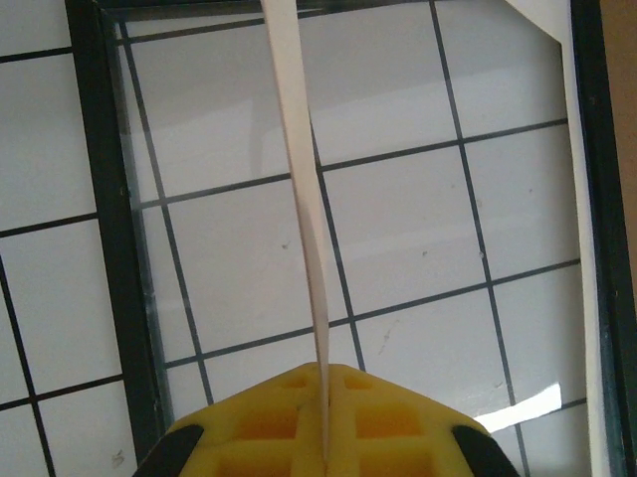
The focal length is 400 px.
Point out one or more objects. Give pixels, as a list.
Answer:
- white mat [298,179]

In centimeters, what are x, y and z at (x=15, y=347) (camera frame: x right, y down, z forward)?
(-17.9, 6.3, 23.2)

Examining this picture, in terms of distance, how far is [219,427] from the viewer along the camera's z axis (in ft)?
0.209

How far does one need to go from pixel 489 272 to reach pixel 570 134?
0.373ft

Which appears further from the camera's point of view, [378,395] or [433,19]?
[433,19]

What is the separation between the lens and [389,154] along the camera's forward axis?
0.854 feet

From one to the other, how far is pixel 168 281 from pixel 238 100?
0.398 feet

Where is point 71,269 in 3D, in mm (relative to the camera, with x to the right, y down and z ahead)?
(-148, 17, 235)

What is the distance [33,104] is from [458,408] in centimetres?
33.2

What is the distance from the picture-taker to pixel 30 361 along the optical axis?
233 millimetres

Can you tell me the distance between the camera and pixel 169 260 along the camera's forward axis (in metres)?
0.243

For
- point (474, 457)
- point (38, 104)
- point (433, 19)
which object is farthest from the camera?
point (433, 19)

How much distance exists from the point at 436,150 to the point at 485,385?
16.5 centimetres

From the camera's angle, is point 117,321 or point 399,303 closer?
point 117,321

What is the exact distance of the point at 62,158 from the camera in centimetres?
23.4

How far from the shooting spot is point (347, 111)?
10.09 inches

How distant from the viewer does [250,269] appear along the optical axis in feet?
0.818

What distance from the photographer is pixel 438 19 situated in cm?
26.3
